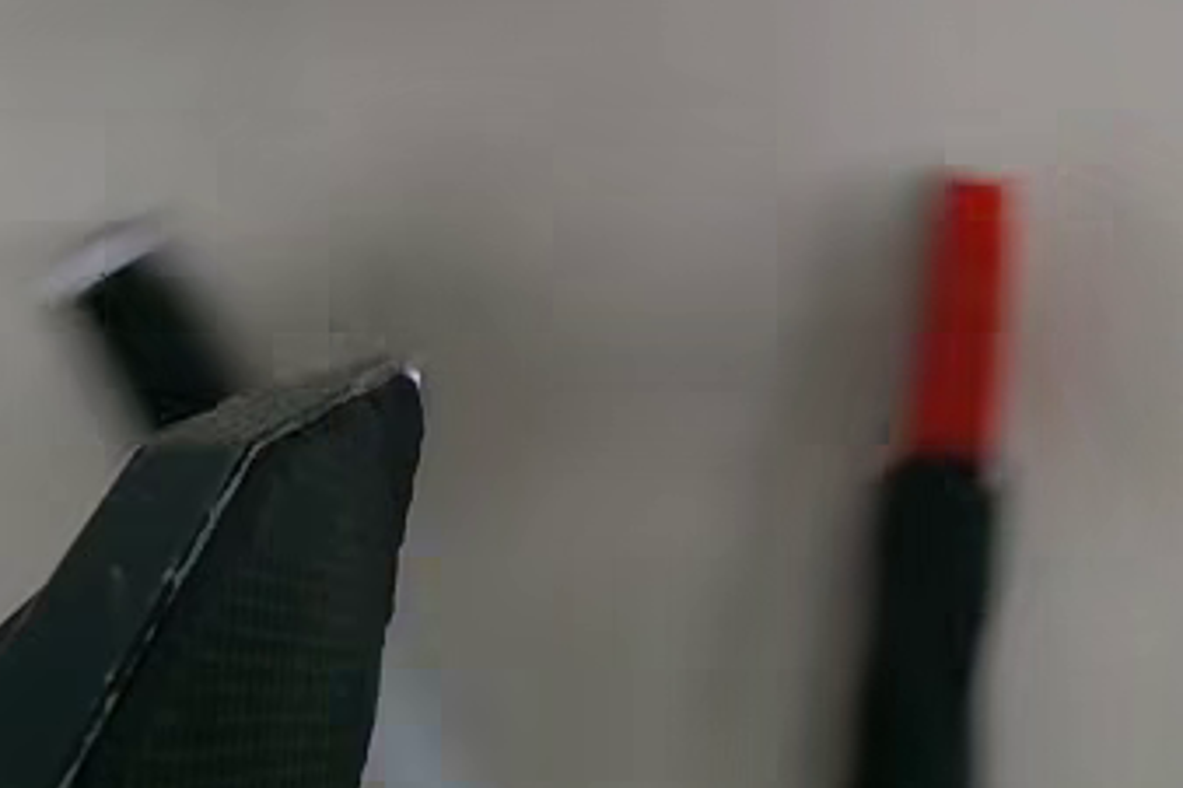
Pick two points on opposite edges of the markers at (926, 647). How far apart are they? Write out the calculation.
Physical span ≈ 1.3 cm
Edges: (866, 643), (985, 651)
Span in the image = √((985 - 866)² + (651 - 643)²) = 119 px
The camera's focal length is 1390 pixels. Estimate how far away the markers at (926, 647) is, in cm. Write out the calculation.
Distance from the camera = focal length × physical span / span in the image = 1390 × 1.3 / 119 = 15.2 cm
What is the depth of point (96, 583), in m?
0.066
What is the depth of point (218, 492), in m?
0.071
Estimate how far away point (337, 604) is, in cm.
8.5
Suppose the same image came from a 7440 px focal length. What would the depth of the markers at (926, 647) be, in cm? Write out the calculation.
Distance from the camera = focal length × physical span / span in the image = 7440 × 1.3 / 119 = 81.3 cm
